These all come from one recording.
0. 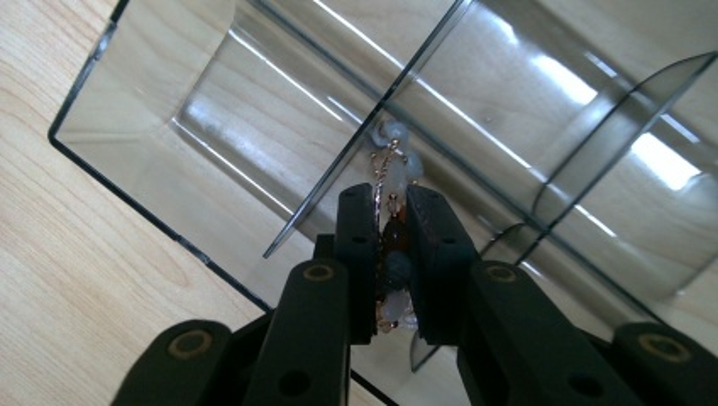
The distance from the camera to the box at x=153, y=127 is 5.4 inches.
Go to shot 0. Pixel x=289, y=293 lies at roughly 2.6 inches from the camera.
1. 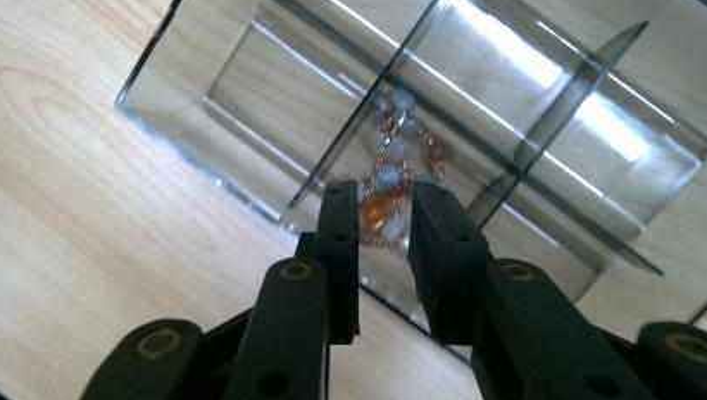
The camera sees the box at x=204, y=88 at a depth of 6.2 inches.
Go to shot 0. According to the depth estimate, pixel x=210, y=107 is 5.2 inches from the camera.
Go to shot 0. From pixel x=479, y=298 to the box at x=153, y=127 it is 5.1 inches.
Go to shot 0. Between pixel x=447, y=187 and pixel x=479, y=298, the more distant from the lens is pixel x=447, y=187.
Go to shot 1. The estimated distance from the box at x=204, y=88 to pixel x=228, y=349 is 5.0 inches.
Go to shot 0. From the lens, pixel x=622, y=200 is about 4.8 inches away.
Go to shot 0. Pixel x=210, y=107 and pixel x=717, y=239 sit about 7.1 inches from each other.
